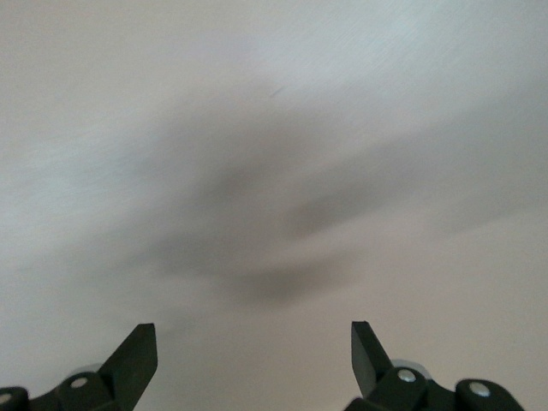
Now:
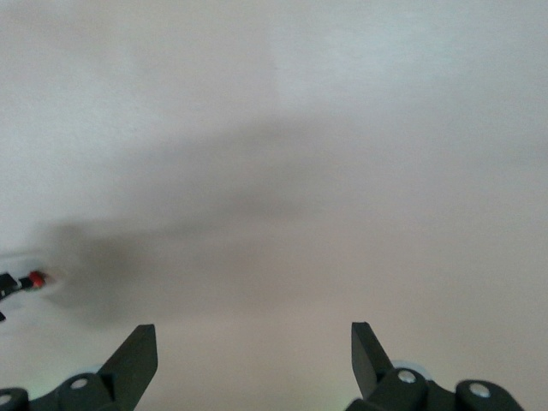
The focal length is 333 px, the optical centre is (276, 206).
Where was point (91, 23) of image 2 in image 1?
out of view
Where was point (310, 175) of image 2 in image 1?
[388, 293]
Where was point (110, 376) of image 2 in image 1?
on the gripper
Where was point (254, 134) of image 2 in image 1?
[259, 242]
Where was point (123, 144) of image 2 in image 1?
[21, 303]
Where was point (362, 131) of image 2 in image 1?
[489, 190]
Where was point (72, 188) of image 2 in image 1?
out of view
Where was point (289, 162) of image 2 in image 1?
[342, 278]
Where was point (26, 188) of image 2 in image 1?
out of view
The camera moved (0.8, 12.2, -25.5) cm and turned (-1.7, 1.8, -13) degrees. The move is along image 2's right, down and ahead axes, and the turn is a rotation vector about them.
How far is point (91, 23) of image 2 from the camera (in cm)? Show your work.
In image 1: out of view, so can't triangulate
Depth by eye ≈ 47.0 cm
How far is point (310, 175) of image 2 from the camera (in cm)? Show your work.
In image 1: (388, 293)
Lens distortion: small
Corrected for the turn = (388, 293) rotated by (1.7, -1.8, 13) degrees = (355, 303)
Shift in y = 303 - 175 = 128 px
Pixels from centre = 303 - 206 = 97 px
Depth = (focal length · move down - pixels from centre · move ahead) / shift = (333 · 12.2 - 97 · (-25.5)) / 128 = (4062.6 - (-2473.5)) / 128 = 6536.1 / 128 = 51.1 cm
